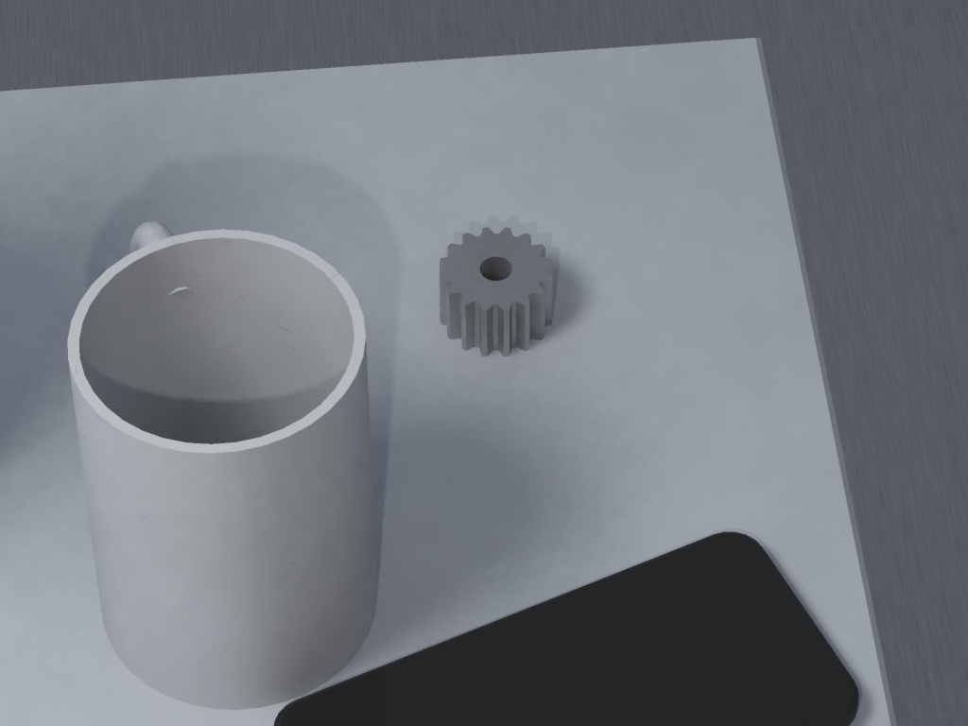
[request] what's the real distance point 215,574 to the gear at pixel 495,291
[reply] 159 millimetres
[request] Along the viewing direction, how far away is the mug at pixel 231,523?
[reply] 1023 millimetres
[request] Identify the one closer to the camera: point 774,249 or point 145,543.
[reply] point 145,543
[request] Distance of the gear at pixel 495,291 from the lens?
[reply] 1157 millimetres
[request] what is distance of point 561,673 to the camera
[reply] 1081 millimetres
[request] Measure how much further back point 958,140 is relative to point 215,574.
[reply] 1185 millimetres
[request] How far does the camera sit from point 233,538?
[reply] 1028 millimetres
